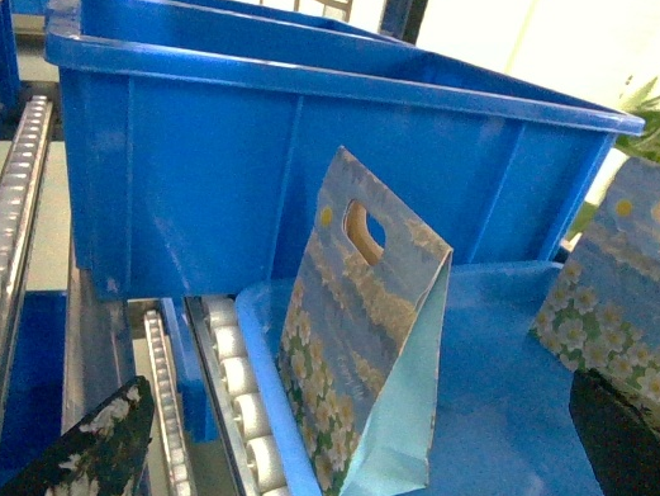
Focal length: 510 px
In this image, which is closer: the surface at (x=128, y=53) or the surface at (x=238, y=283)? surface at (x=128, y=53)
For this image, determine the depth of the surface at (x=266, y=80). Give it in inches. 11.9
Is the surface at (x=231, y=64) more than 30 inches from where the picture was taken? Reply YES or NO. NO
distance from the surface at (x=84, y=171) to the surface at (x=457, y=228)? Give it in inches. 11.6
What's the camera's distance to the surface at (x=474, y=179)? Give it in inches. 16.6
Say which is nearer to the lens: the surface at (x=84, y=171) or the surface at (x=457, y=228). surface at (x=84, y=171)
